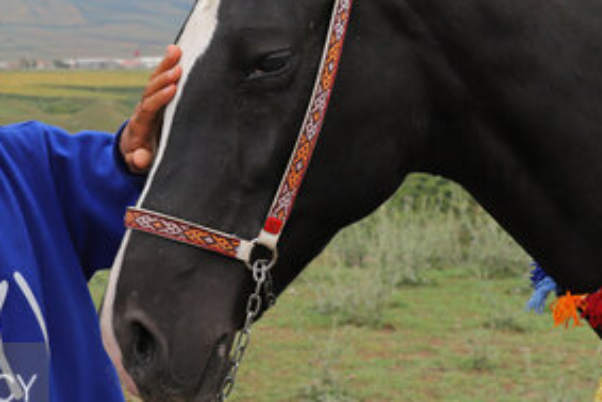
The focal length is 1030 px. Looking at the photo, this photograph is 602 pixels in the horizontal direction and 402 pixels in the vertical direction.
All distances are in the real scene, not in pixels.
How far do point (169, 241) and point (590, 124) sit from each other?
0.96m

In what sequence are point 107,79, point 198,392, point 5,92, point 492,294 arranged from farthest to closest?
point 107,79 > point 5,92 > point 492,294 > point 198,392

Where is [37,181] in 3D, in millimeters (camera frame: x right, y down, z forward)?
(-699, -50, 2693)

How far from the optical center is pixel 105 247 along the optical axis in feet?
9.13

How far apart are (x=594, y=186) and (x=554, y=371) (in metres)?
6.62

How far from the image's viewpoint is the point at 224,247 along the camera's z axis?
2.07 metres

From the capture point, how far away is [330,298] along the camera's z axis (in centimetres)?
1047

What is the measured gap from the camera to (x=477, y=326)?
33.3 ft

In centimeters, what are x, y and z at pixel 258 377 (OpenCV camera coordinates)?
(-35, 143, 847)

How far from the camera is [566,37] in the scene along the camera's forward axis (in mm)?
2320

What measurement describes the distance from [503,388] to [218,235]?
6.55m

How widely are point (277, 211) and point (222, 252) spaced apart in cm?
15

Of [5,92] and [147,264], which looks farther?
[5,92]

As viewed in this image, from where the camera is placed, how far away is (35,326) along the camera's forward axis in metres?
2.42

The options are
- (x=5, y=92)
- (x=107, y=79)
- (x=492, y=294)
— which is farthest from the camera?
(x=107, y=79)

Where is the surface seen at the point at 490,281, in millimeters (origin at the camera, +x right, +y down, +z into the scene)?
(2159, 918, 12020)

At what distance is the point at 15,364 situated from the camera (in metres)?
2.37

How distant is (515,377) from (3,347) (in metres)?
6.67

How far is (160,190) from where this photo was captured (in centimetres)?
210

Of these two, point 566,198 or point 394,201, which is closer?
point 566,198

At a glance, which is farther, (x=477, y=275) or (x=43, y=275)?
(x=477, y=275)

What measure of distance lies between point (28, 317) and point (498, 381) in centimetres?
647

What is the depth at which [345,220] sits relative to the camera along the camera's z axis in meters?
2.30
